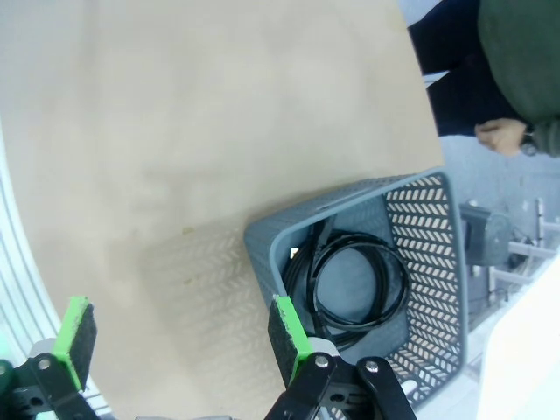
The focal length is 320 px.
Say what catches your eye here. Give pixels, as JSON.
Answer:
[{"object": "coiled cable", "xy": [354, 283]}]

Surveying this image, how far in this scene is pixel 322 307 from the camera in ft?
1.33

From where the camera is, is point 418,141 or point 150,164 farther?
point 418,141

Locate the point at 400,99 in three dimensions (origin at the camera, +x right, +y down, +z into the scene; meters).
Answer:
(0.180, -0.174, 0.429)

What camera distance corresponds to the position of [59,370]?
0.07 m

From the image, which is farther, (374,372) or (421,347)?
(421,347)

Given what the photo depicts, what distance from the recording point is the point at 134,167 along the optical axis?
0.32 m

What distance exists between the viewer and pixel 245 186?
36.4 cm

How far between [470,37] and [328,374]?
29.27 inches

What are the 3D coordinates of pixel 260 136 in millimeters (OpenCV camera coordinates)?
(-23, -93, 364)

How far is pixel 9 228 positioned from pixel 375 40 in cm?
55.1

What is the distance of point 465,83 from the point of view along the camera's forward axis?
60.6 cm

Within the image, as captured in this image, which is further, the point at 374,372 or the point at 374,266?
the point at 374,266

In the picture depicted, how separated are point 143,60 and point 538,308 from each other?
1070 mm

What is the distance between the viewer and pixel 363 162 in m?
0.41

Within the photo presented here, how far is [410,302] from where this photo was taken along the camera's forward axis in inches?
17.69

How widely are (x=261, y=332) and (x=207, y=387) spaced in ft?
0.35

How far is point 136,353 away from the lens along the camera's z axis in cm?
33.4
